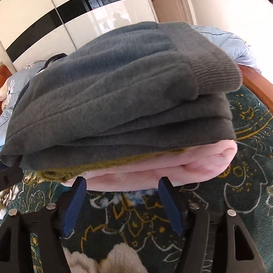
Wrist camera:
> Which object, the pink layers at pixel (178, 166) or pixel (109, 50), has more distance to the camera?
the pink layers at pixel (178, 166)
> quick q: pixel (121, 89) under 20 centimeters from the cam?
yes
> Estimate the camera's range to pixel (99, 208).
18.3 centimeters
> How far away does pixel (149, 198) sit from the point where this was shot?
17.7 centimeters
